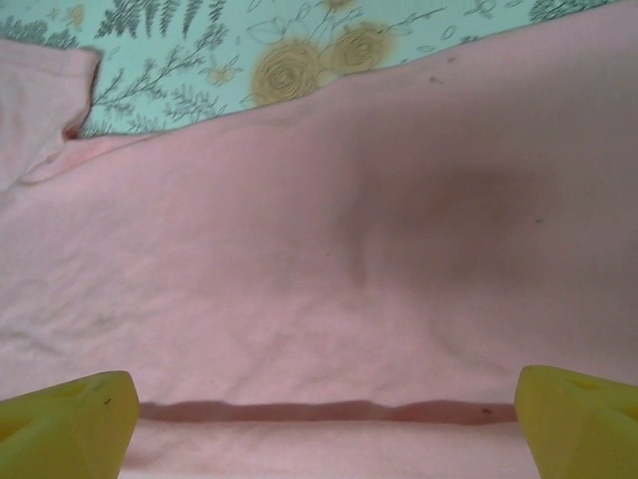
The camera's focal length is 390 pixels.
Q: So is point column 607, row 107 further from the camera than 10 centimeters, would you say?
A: yes
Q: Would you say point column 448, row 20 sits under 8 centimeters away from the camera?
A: no
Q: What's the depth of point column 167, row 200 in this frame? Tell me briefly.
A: Close to 22.5 centimeters.
